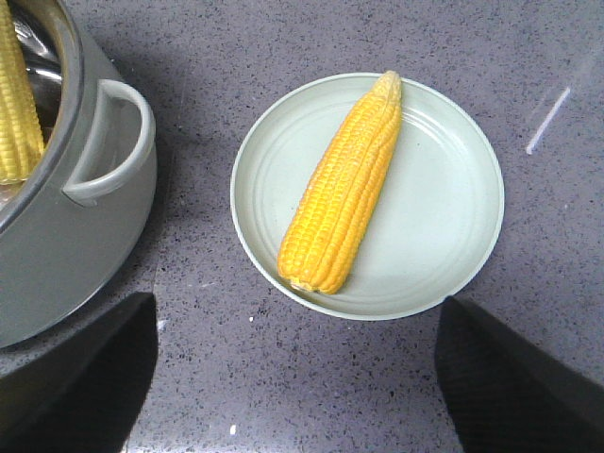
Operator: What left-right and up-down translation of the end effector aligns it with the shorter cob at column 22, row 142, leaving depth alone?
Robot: left by 0.174 m, then up by 0.006 m
